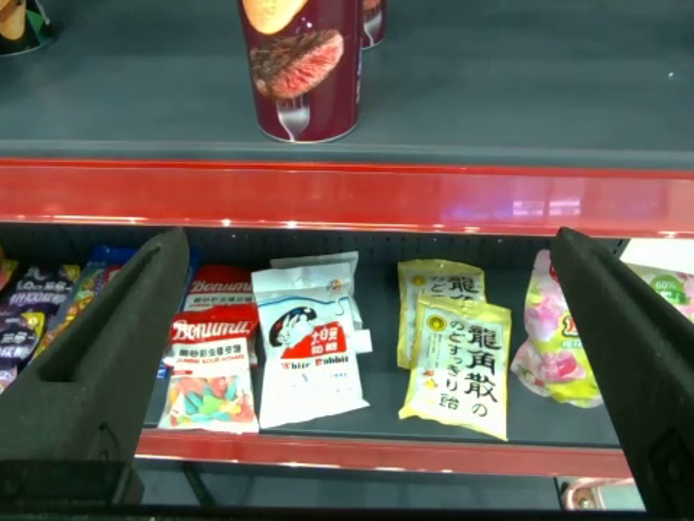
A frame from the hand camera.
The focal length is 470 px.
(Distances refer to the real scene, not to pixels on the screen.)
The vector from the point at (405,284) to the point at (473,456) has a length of 25.2 cm.
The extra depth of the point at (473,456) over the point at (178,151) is 31.1 cm.
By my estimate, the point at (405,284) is 71.4 cm from the camera.
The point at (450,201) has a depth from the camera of 27.5 cm.
